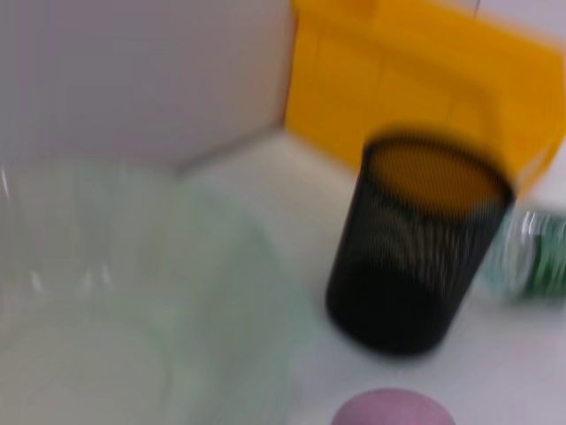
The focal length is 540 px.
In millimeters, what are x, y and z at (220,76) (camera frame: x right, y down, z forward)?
(-42, -102, 397)

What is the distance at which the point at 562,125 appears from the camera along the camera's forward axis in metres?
0.462

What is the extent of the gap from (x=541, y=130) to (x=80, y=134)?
366 mm

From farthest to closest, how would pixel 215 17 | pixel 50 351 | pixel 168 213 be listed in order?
pixel 215 17 > pixel 168 213 > pixel 50 351

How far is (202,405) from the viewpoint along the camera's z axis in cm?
26.4

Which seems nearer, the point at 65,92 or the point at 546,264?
the point at 65,92

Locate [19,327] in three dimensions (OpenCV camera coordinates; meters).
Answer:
(-0.134, 0.058, 0.282)

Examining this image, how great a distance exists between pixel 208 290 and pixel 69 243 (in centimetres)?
8.3

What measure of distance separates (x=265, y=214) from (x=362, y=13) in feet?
0.760

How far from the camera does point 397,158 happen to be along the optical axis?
11.99 inches

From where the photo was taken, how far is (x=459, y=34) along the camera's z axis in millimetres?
491

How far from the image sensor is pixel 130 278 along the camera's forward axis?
31.2 centimetres

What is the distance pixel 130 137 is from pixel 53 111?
0.061 meters

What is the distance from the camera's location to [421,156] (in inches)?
12.14

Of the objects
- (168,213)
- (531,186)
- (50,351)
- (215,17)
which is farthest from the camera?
(531,186)

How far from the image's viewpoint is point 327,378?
0.958 feet

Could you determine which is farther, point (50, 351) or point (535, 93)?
point (535, 93)

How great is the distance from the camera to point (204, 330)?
11.60 inches

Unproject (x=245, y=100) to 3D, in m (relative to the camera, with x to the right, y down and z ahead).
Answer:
(-0.026, -0.092, 0.436)

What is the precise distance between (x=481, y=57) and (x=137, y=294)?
14.48 inches

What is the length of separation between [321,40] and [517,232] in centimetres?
21.2

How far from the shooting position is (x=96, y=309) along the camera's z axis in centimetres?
29.7

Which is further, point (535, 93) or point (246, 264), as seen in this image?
point (535, 93)
